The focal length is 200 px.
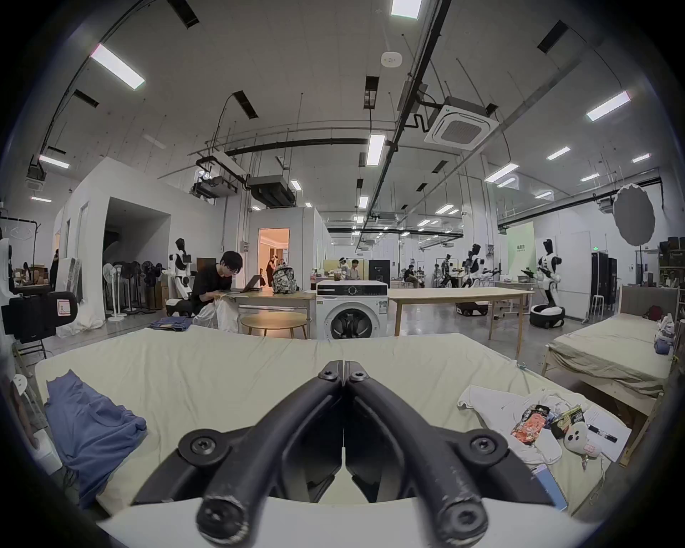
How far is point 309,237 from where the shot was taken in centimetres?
664.2

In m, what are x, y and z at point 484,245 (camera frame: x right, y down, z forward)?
(4.667, -0.949, 5.564)

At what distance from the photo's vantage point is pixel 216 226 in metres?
5.717

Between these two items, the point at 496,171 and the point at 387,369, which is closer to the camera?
the point at 387,369

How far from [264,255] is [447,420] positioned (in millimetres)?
7406

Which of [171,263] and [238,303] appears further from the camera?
[171,263]

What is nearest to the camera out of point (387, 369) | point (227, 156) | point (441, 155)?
point (387, 369)

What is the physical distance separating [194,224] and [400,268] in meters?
7.552

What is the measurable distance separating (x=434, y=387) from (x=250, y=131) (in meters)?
6.898

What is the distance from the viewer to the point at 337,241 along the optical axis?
8403 mm

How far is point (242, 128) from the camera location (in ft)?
15.306

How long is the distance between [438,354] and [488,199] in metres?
7.209

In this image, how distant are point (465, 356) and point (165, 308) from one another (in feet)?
17.690

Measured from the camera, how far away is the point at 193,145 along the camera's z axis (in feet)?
15.043

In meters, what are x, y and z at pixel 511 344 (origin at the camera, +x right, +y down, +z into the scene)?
(2.210, 0.921, 1.948)

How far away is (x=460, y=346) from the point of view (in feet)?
2.919

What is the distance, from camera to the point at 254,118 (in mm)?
4339

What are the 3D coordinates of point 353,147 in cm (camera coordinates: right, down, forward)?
(39.5, -443.6, 619.4)

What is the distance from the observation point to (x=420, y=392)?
1.780ft

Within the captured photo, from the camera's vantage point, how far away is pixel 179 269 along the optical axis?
10.268 feet

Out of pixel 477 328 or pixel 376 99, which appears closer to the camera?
pixel 477 328

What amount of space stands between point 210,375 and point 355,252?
26.099ft

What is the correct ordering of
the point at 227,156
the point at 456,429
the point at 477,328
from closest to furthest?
1. the point at 456,429
2. the point at 477,328
3. the point at 227,156
